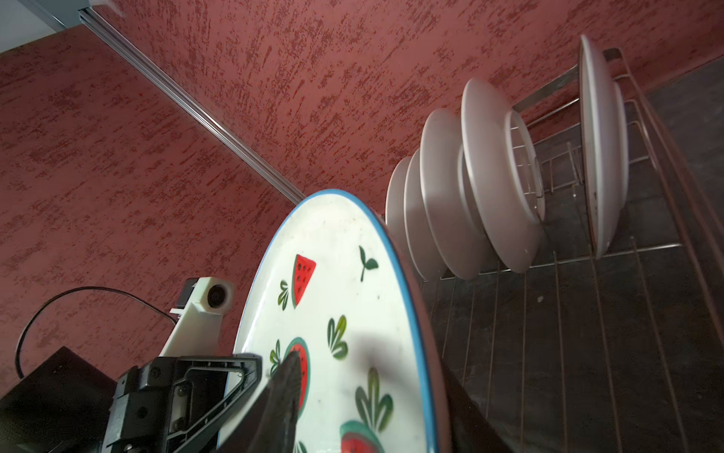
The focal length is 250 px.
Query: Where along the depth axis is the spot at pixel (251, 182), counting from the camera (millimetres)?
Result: roughly 854 millimetres
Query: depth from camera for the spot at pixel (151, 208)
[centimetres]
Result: roughly 68.2 centimetres
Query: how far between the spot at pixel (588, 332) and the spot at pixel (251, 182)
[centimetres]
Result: roughly 87.1 centimetres
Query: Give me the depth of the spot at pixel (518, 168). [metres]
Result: roughly 0.232 metres
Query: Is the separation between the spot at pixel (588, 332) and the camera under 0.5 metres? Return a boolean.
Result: true
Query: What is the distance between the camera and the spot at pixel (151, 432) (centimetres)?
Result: roughly 18.3 centimetres
